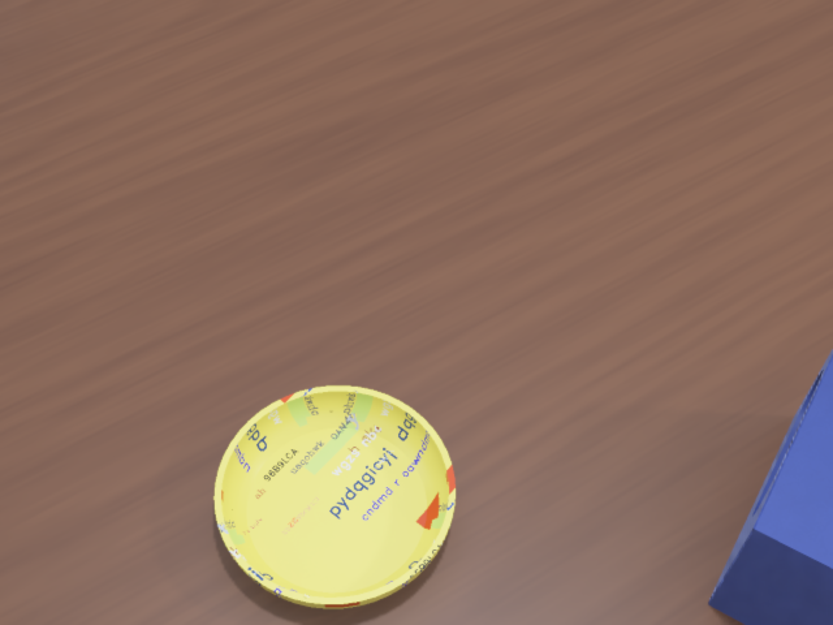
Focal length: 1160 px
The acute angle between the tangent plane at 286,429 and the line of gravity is 41 deg.
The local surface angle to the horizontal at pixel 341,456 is 0 deg.
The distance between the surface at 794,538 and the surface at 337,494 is 15.2 cm.
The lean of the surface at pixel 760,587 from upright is 0 deg.
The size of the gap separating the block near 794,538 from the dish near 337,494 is 8.8 cm.
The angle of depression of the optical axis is 55 deg.
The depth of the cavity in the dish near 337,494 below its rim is 1.4 cm.
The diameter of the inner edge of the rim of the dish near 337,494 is 7.6 cm.
